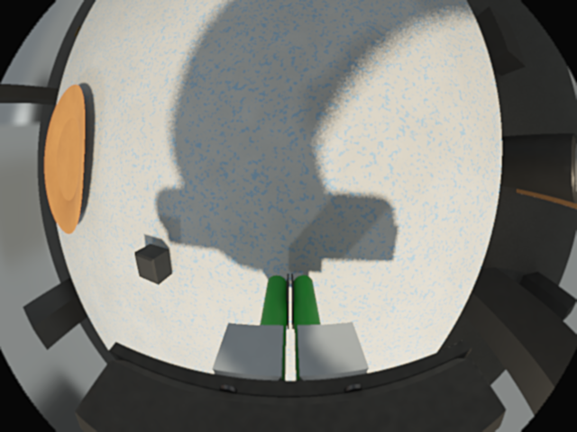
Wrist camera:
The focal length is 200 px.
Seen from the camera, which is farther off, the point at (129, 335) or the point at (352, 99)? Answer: point at (129, 335)
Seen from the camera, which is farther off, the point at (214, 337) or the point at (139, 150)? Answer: point at (214, 337)
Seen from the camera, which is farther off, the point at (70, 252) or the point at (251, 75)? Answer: point at (70, 252)
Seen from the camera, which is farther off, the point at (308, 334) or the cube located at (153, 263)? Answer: cube located at (153, 263)
